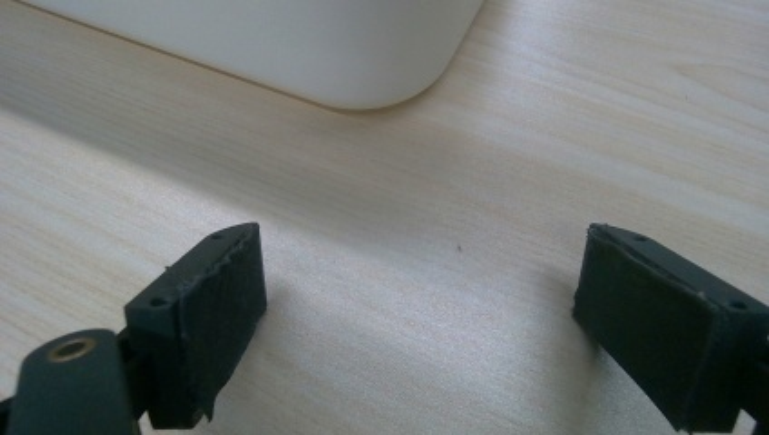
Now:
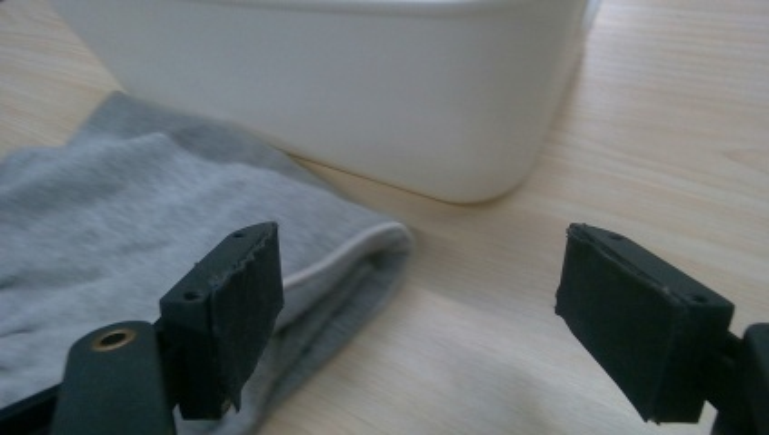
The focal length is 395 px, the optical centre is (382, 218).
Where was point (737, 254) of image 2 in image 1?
[680, 185]
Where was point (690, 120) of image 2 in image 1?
[638, 27]
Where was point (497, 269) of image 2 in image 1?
[392, 198]
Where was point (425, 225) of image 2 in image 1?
[301, 139]
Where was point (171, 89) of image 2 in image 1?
out of view
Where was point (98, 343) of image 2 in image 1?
on the gripper
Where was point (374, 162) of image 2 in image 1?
[226, 43]
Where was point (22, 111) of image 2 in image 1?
out of view
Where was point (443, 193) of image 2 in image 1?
[325, 93]
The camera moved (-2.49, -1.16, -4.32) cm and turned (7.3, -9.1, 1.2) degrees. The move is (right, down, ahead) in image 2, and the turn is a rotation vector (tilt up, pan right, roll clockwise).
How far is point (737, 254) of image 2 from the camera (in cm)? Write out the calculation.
Match in image 1: (680, 185)
Lens distortion: small
Corrected for the turn = (680, 185) rotated by (-7.3, 9.1, -1.2) degrees = (791, 226)
Shift in x = 791 − 737 = 54 px
Pixels from centre = 791 − 382 = 409 px
Depth = (focal length × move right − pixels from centre × move ahead) / shift = (395 × (-2.49) − 409 × (-4.32)) / 54 = (-983.55 − (-1766.88)) / 54 = 783.33 / 54 = 14.5 cm
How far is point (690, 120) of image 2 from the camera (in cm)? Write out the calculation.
Match in image 1: (638, 27)
Lens distortion: small
Corrected for the turn = (638, 27) rotated by (-7.3, 9.1, -1.2) degrees = (716, 61)
Shift in y = 61 − 120 = -59 px
Pixels from centre = 61 − 218 = -157 px
Depth = (focal length × move down − pixels from centre × move ahead) / shift = (395 × (-1.16) − (-157) × (-4.32)) / (-59) = (-458.2 − 678.24) / (-59) = -1136.44 / (-59) = 19.3 cm
